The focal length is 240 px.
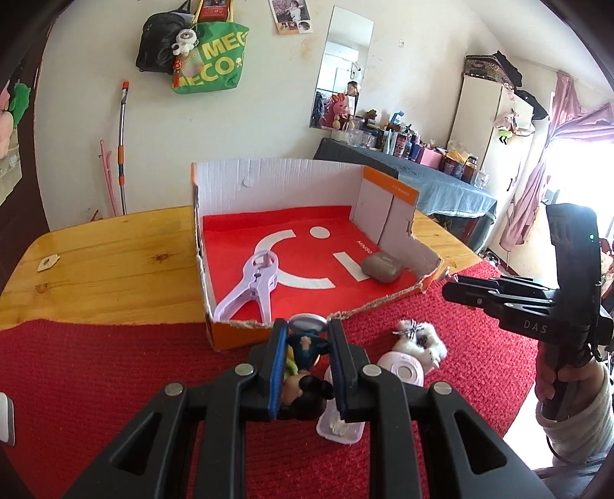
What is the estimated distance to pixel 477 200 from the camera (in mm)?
1172

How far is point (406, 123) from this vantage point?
1.371m

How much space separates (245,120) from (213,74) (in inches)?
13.75

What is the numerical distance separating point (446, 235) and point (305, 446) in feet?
1.765

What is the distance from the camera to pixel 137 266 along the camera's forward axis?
0.252 meters

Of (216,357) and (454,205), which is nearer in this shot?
(216,357)

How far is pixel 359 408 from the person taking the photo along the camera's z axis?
0.064 meters

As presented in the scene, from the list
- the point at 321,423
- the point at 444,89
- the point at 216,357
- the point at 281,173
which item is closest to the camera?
the point at 321,423

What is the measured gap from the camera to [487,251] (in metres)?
2.158

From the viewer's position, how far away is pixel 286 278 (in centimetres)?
27.4

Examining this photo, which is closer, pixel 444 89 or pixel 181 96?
pixel 181 96

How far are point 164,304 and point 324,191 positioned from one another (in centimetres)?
29.2

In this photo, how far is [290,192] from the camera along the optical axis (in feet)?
1.153

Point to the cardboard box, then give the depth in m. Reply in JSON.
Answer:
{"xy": [246, 338], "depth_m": 0.180}

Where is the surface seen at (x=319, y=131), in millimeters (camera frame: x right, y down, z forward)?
(70, -815, 1247)

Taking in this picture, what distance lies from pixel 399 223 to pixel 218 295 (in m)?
0.268

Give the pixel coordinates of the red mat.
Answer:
(96, 384)

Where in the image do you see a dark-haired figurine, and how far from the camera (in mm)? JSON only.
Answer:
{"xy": [305, 359], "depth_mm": 105}

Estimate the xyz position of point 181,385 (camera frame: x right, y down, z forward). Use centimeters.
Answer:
(-4.3, 4.0, 6.4)

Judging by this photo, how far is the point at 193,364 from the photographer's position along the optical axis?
16.9 centimetres
